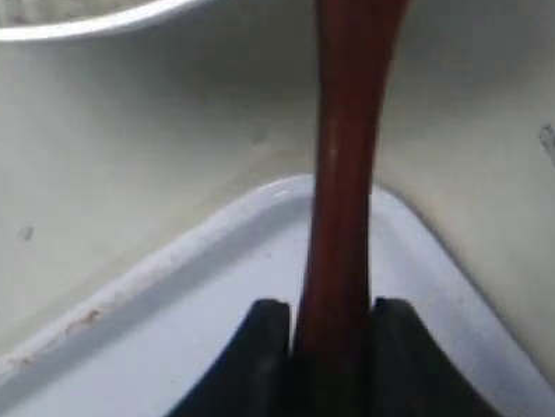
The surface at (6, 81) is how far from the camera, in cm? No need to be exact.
Its depth is about 18 centimeters.

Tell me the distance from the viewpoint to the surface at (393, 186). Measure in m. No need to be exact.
0.18 meters.

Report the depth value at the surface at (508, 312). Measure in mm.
Roughly 196 millimeters.

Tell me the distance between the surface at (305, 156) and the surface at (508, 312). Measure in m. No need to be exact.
0.08 meters

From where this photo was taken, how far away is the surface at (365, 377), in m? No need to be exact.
Close to 0.11 meters.

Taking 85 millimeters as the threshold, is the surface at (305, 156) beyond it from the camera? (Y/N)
Y

